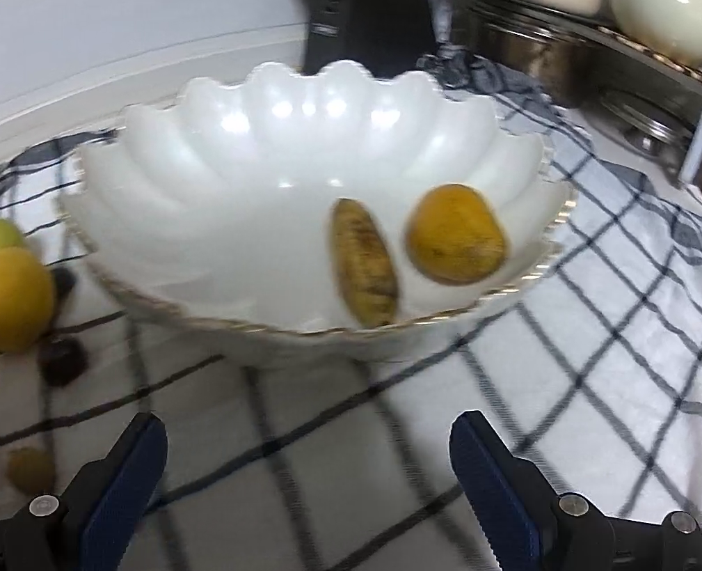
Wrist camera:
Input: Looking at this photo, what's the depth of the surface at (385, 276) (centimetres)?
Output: That's 20.0 cm.
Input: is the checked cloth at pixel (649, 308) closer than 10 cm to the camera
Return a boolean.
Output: False
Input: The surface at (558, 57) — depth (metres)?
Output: 0.449 m from the camera.
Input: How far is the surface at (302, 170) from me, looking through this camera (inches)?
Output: 12.3 in.
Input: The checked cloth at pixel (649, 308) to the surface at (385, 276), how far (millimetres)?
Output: Looks like 196 mm.
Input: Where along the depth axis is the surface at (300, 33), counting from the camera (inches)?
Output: 19.5 in.
